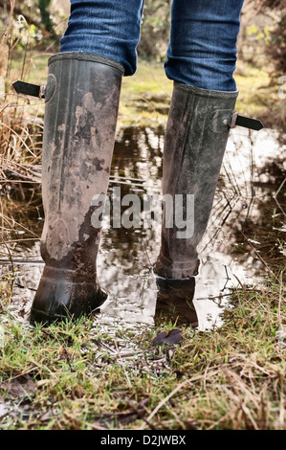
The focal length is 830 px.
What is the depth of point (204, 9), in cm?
123.3
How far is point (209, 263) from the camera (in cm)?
144.9
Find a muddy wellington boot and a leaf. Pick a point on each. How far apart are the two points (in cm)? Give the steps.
Muddy wellington boot: at (75, 180), depth: about 118.1 cm
Leaf: at (167, 337), depth: about 115.1 cm
Offset across the image: about 25.5 cm
Depth offset = 118.1 - 115.1 = 3.0 cm
Straight-line distance = sqrt(offset across the image^2 + depth offset^2) = sqrt(25.5^2 + 3.0^2) = 25.7 cm
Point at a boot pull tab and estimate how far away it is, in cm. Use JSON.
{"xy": [243, 122], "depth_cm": 129.1}
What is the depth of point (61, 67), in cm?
117.9
